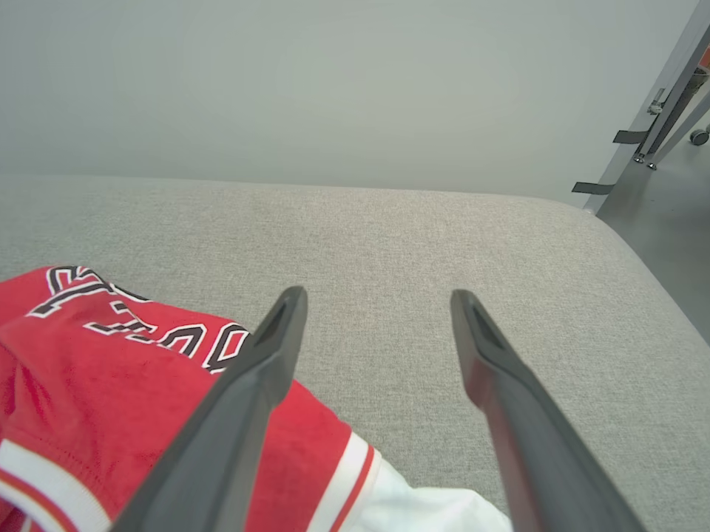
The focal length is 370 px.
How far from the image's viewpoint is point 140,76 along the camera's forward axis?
498 millimetres

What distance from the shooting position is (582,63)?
1.427 ft

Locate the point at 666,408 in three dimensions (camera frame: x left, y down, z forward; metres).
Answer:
(-0.207, 0.095, 0.231)

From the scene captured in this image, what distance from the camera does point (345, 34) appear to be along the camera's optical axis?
43.8 cm

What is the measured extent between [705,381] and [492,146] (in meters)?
0.381

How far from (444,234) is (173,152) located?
0.467 metres

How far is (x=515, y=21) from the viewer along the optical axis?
0.411 meters

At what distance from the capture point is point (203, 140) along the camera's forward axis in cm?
55.8

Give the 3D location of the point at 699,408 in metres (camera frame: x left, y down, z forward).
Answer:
(-0.233, 0.097, 0.232)

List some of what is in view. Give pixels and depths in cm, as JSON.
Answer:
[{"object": "garment", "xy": [78, 369], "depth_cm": 16.2}]

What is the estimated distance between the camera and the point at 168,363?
0.174 m

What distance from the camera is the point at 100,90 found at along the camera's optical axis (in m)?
0.516

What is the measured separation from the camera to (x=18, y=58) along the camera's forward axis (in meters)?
0.492

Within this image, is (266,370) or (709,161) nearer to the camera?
(266,370)

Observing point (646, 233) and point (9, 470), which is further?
point (646, 233)

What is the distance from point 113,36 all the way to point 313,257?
43.4 cm

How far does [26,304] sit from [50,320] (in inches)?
1.60

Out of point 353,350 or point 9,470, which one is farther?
point 353,350
